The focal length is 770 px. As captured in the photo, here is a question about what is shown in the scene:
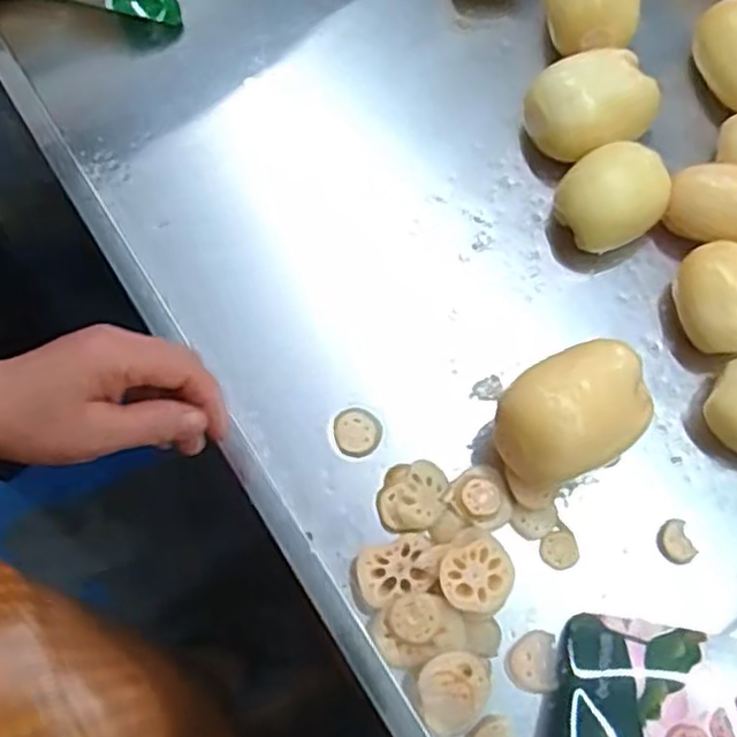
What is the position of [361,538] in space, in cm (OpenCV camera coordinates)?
(-0.5, 11.2, 50.8)

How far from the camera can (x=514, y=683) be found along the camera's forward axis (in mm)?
485

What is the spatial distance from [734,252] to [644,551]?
0.696 feet

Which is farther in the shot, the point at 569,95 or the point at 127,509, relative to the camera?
the point at 127,509

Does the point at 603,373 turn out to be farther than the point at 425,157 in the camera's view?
No

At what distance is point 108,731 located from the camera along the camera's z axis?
0.852ft

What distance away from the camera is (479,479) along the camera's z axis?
514 mm

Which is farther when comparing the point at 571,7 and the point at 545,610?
the point at 571,7

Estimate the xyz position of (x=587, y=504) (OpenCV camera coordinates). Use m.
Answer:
(0.149, 0.093, 0.521)

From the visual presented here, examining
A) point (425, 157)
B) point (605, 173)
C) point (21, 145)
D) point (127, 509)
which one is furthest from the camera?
point (127, 509)

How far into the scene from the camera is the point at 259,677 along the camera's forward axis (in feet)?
3.940

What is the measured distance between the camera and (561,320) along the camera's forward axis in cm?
56.8

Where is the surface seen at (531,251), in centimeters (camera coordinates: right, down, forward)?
(12.5, -9.0, 59.1)

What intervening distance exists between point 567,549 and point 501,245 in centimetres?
23.3

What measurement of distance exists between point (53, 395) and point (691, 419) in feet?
1.376

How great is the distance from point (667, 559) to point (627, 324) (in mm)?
169

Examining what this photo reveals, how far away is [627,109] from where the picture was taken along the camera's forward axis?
0.573 metres

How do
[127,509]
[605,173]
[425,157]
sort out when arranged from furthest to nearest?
[127,509]
[425,157]
[605,173]

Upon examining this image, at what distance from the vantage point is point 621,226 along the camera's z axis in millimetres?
553

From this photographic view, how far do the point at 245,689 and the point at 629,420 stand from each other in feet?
2.976

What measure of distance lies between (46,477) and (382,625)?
87.1 cm

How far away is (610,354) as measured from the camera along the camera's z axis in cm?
49.5

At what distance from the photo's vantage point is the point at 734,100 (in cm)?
61.1
